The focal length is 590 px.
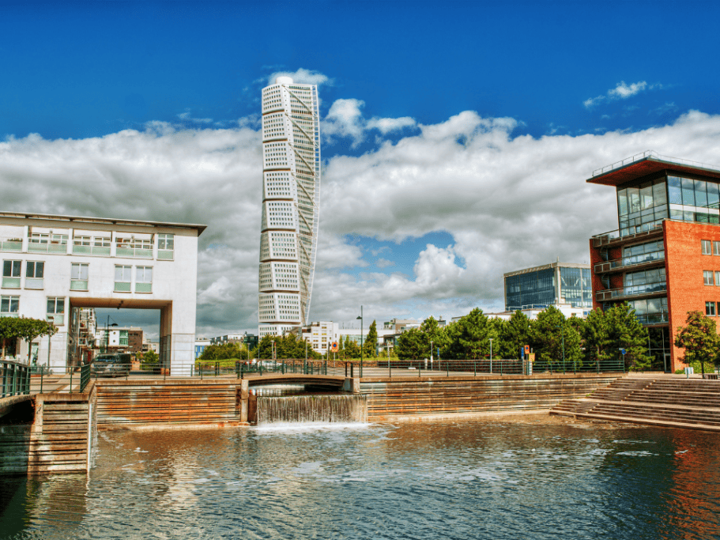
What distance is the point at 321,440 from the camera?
30.8m

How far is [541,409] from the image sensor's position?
4409 centimetres

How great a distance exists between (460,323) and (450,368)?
43.5 feet

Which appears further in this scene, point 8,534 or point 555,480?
point 555,480

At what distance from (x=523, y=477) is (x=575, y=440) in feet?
33.8

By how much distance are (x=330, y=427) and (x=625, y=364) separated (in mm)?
35555

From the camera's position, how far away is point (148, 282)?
49324 mm

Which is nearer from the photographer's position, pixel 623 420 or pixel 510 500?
pixel 510 500

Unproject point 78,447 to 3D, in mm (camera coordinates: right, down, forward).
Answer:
(-9832, 6188, 20293)

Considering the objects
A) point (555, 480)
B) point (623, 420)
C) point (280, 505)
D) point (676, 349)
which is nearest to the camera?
point (280, 505)

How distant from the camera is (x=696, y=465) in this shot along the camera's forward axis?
79.1ft

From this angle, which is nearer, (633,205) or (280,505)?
(280,505)

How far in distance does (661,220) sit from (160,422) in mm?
53538

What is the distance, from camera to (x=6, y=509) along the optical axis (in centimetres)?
1664

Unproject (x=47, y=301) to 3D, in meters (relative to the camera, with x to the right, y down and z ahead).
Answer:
(-25.55, 2.59, 47.34)

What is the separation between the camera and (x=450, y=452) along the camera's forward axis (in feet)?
89.0

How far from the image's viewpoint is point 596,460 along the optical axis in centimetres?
2537

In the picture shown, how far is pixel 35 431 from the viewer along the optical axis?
19.8 m

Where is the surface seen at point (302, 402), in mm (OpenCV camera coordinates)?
(-3674, 8393, 37290)

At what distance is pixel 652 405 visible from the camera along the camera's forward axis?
3911 centimetres

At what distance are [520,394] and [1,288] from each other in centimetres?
4145

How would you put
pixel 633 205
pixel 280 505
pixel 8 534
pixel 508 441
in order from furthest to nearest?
pixel 633 205
pixel 508 441
pixel 280 505
pixel 8 534

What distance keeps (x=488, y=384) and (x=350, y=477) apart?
907 inches
